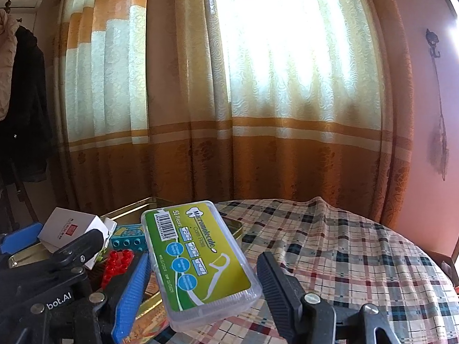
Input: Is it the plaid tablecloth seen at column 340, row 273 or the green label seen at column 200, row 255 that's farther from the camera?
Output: the plaid tablecloth
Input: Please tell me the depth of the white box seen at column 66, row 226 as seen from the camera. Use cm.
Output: 16.5 cm
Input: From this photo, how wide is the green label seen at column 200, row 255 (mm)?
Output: 41 mm
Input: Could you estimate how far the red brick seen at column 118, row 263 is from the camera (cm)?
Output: 21.9 cm
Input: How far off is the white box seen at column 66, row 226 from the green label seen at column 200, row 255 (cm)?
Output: 13.1 cm
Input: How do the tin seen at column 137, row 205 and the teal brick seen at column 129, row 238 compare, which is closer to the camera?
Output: the teal brick
